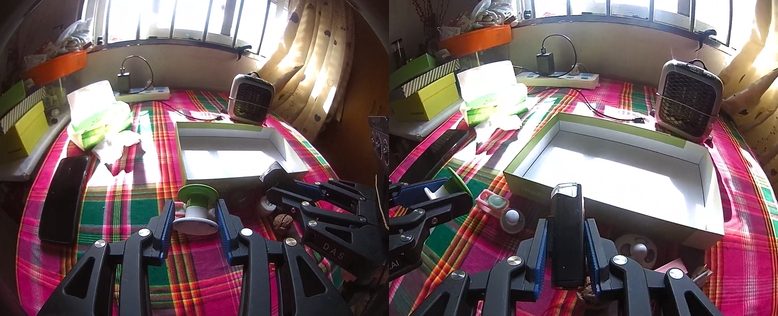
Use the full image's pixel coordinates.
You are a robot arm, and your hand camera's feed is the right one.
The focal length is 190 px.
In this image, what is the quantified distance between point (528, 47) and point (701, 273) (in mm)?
801

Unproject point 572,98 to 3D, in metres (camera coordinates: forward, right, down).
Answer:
(0.426, -0.023, -0.142)

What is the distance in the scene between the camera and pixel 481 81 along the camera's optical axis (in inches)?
12.50

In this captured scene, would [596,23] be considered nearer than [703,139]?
No

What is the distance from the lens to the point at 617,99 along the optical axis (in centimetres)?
43.3

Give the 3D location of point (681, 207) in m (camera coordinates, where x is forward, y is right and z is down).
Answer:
(0.199, 0.121, 0.056)

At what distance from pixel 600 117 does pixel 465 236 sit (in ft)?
1.00

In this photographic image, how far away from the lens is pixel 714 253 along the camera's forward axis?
15.3 centimetres

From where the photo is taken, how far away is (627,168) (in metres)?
0.25

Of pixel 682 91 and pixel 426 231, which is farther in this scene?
pixel 682 91

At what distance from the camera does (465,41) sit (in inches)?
17.07

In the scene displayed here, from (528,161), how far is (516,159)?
29 mm

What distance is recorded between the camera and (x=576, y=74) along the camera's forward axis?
505 millimetres

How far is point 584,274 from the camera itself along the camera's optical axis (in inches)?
3.37

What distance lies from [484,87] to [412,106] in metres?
0.31

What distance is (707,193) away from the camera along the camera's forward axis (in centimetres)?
20.5

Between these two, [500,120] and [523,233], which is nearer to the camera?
[523,233]

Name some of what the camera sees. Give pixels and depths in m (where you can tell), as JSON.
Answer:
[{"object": "clear cap", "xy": [566, 191]}, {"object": "small heater", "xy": [688, 100], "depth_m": 0.273}]
